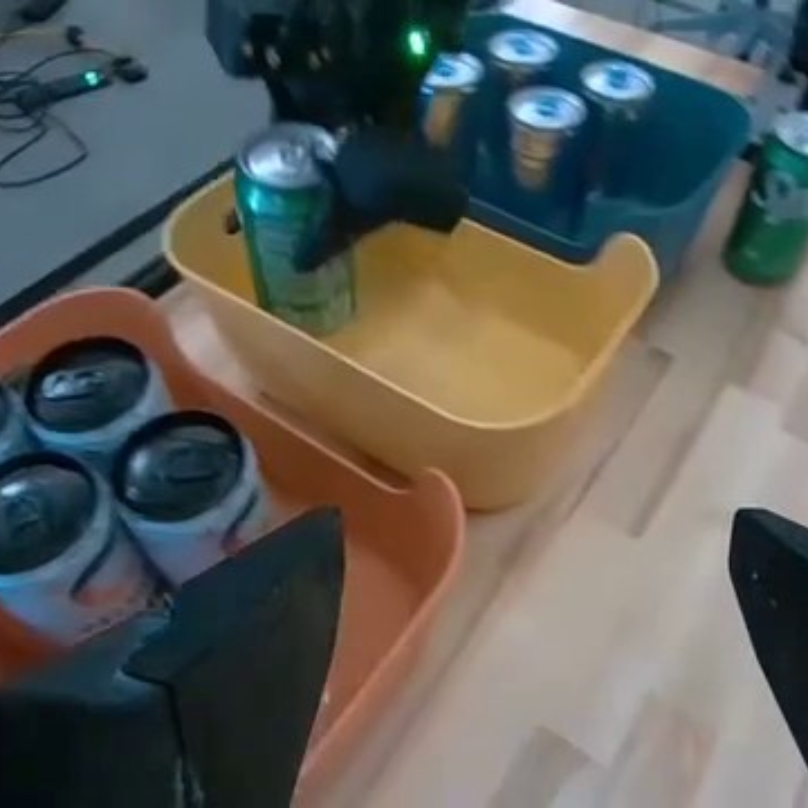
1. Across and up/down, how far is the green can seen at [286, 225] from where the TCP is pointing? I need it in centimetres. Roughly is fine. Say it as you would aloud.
Eleven centimetres left; two centimetres up.
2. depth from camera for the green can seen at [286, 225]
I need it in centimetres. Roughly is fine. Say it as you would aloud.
Thirty-nine centimetres.
